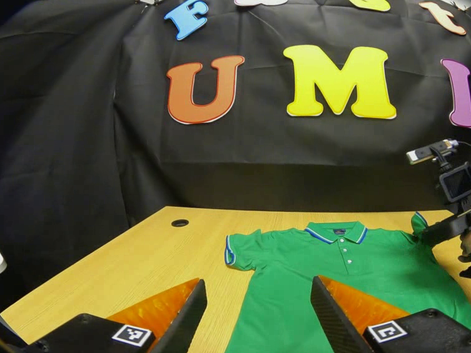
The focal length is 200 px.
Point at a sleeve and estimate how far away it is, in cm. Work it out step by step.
Position in the image: (246, 247)
Edges: (224, 249), (266, 249)
Span in pixels = 266 - 224 = 42 px
Real span: about 9.0 cm
Depth = focal length * real span / span in pixels = 200 * 9.0 / 42 = 42.9 cm
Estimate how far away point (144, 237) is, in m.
0.48
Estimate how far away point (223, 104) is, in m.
0.58
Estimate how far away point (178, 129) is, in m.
0.62
